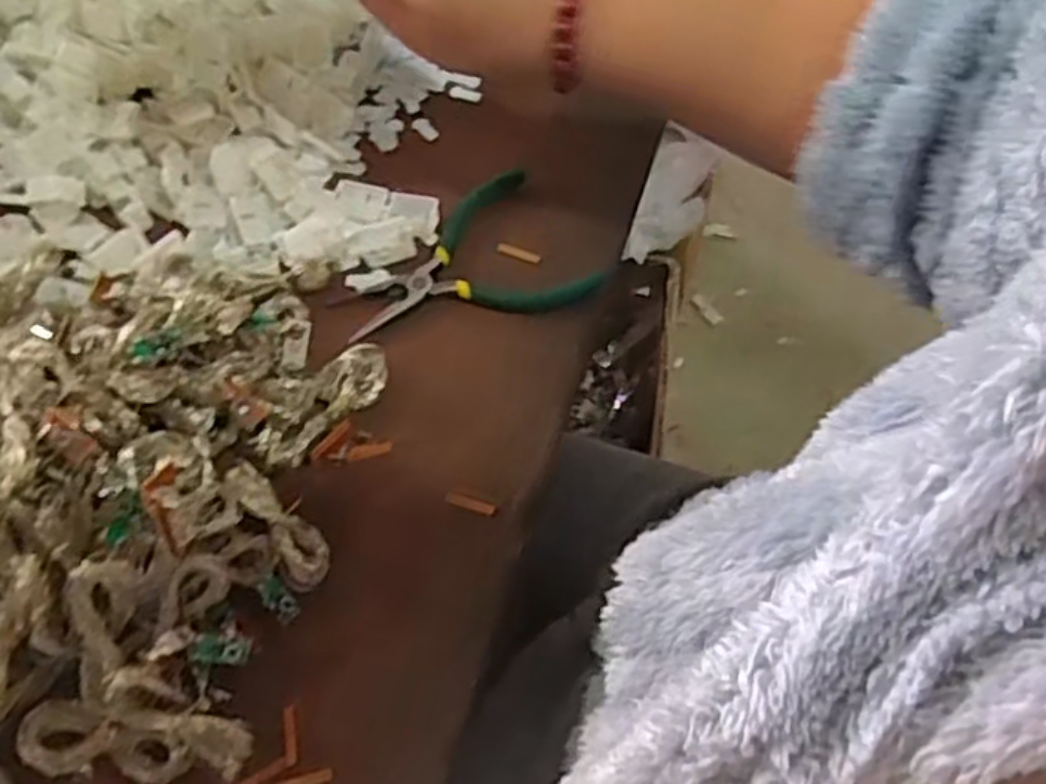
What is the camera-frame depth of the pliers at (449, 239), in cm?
44.5
